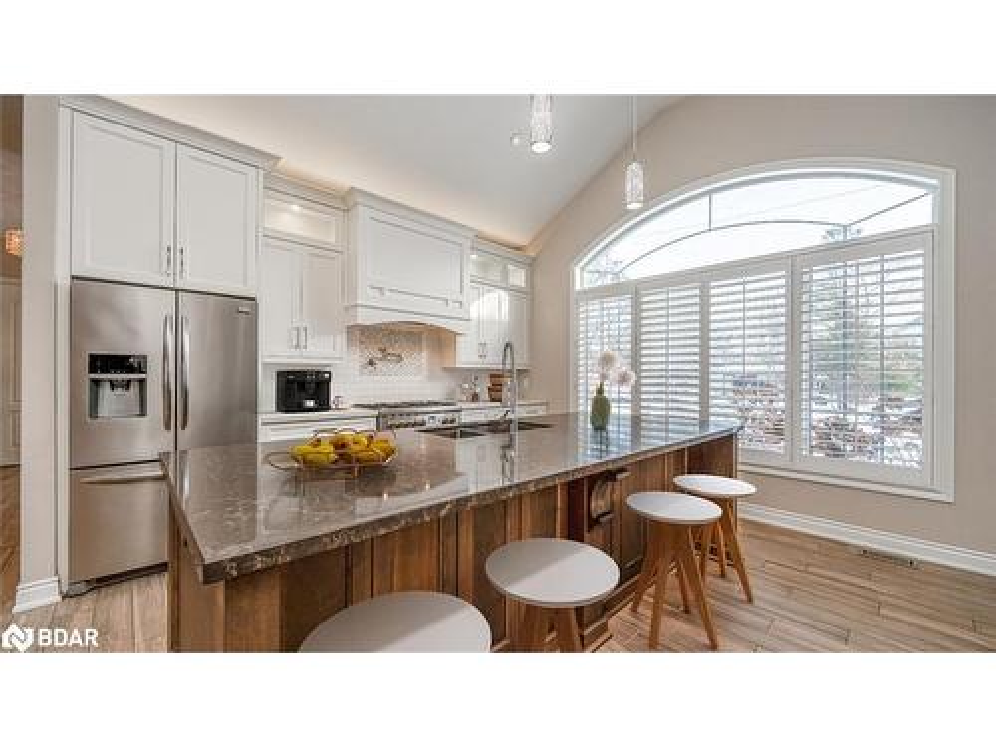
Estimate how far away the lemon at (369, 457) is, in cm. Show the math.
Edges: (353, 458), (385, 456)
Real size ≈ 8.9 cm
Apparent size = √((385 − 353)² + (458 − 456)²) = 32 px
Focal length ≈ 410 px
Distance from the camera = focal length × real size ÷ apparent size = 410 × 8.9 ÷ 32 = 114.0 cm
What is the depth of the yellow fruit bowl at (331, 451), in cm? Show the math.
Edges: (266, 455), (391, 462)
Real size ≈ 35.1 cm
Apparent size = √((391 − 266)² + (462 − 455)²) = 125 px
Distance from the camera = focal length × real size ÷ apparent size = 410 × 35.1 ÷ 125 = 115.1 cm
